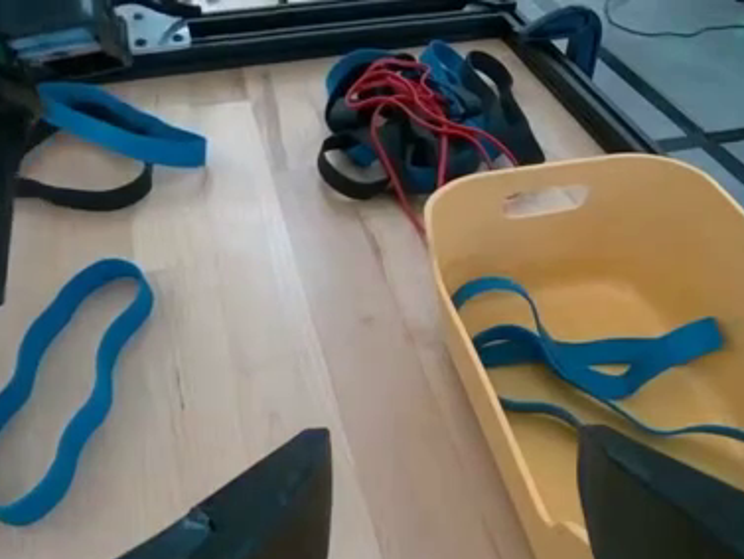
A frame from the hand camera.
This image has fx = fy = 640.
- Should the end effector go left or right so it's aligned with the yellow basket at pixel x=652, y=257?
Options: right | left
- right
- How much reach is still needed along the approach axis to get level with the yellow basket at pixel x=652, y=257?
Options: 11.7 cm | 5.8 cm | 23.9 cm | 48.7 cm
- 23.9 cm
